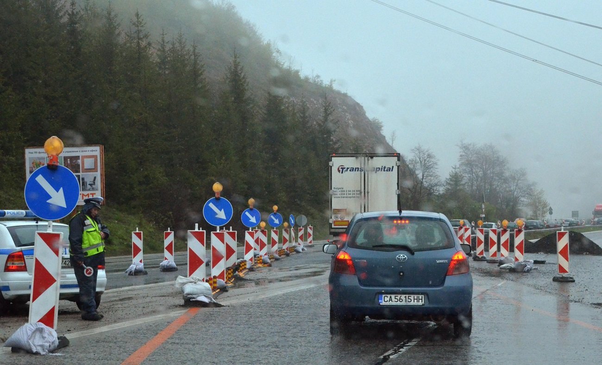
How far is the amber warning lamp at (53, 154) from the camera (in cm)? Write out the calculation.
Edge pixels: (56, 136), (48, 167)
Actual size ≈ 36.7 cm
Apparent size = √((56 − 48)² + (167 − 136)²) = 32 px
Focal length ≈ 710 px
Distance from the camera = focal length × actual size / apparent size = 710 × 36.7 / 32 = 814.3 cm
